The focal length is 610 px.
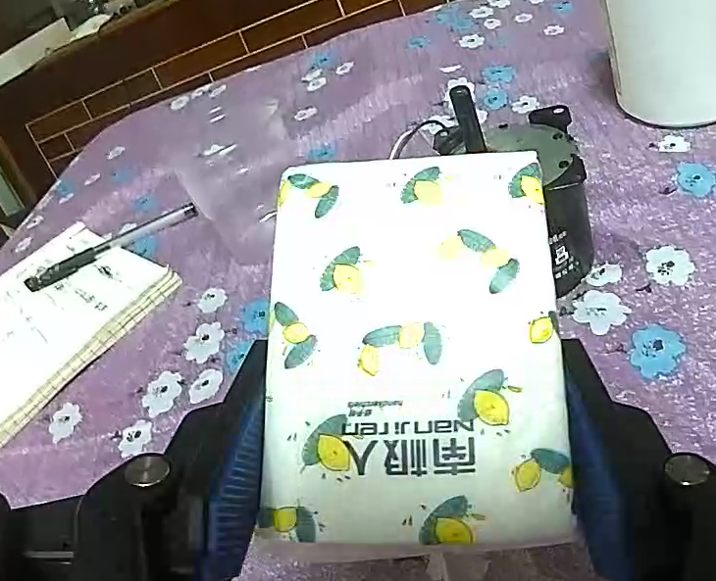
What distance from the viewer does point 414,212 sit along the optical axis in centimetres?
10.7

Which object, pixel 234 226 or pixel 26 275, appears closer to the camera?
pixel 234 226

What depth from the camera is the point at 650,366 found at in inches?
7.43

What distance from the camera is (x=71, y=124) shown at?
3.886ft

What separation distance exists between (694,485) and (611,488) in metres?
0.01

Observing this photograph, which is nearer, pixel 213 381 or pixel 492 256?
pixel 492 256

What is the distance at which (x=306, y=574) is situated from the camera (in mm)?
179

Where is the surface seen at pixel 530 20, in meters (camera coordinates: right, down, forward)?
(0.145, -0.228, 0.461)

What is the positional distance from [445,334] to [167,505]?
0.05 metres

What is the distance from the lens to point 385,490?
0.303ft

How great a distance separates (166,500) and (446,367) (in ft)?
0.16

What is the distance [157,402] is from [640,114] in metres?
0.29

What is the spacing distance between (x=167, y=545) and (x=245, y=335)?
0.21 metres

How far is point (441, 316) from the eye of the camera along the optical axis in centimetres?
10.0

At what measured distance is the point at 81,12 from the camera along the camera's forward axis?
3.879 ft

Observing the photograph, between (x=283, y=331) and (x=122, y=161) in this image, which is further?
(x=122, y=161)

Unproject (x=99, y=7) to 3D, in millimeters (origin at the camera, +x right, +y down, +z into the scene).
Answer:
(-593, -603, 1154)

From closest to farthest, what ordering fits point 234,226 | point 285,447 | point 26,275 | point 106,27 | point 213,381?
point 285,447 → point 213,381 → point 234,226 → point 26,275 → point 106,27

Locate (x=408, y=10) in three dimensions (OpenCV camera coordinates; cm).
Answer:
(9.0, -52.7, 105.4)

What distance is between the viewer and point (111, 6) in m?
1.10

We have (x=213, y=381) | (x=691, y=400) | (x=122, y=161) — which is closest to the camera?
(x=691, y=400)

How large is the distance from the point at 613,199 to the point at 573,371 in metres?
0.18

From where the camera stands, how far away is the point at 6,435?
28.4 cm
